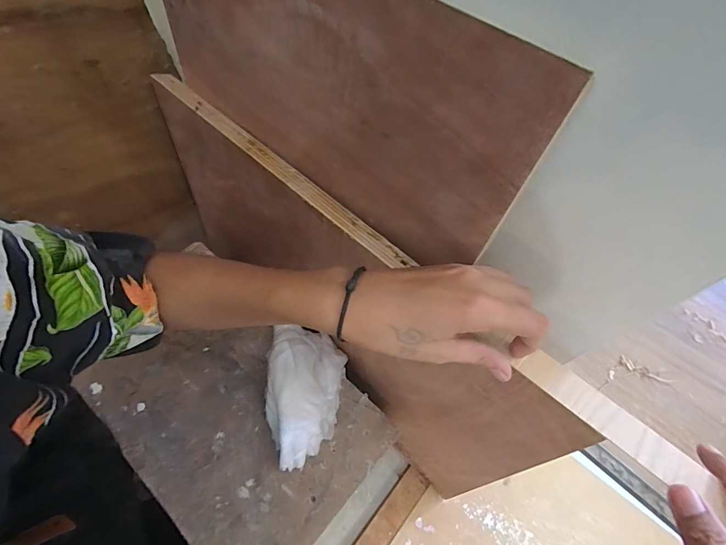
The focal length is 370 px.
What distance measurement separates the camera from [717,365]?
68.0 cm

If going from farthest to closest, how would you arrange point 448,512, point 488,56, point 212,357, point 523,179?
point 448,512, point 212,357, point 523,179, point 488,56

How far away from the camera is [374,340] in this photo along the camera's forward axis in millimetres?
230

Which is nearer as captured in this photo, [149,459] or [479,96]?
[479,96]

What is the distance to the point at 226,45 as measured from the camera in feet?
1.08

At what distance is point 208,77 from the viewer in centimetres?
38.2

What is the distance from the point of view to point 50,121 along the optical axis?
1.342ft

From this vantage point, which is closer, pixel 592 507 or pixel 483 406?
pixel 483 406

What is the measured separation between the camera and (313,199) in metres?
0.34

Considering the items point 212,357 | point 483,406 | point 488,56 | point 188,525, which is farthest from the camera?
point 212,357

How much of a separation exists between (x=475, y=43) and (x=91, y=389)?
0.53m

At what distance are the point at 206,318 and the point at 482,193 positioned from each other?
22.9 cm

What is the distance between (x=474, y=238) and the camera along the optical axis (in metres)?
0.26

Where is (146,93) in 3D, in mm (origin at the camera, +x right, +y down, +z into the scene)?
(-265, -219, 458)

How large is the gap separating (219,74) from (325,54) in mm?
167

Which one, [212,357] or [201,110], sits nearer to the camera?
[201,110]

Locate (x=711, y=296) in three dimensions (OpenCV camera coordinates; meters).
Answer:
(0.693, 0.049, 0.742)

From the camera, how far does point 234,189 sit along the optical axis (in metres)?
0.46

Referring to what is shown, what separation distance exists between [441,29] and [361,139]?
97 mm

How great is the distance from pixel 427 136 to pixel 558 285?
15.6cm

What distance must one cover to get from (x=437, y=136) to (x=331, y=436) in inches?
13.83

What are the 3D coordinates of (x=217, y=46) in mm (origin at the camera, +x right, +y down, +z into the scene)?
(-133, -206, 341)

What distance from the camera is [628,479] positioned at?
0.60 meters
